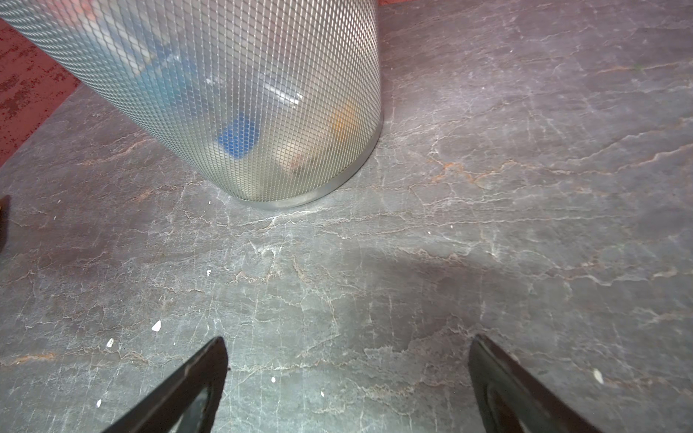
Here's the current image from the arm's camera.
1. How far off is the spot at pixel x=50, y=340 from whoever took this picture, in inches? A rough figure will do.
10 in
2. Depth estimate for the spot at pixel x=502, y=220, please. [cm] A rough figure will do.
20 cm
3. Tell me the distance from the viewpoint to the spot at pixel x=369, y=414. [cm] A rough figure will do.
16 cm
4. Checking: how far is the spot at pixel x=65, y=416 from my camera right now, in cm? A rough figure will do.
21 cm
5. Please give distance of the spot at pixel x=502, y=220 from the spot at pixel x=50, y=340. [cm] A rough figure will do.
43 cm
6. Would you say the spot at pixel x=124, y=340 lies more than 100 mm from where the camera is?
yes
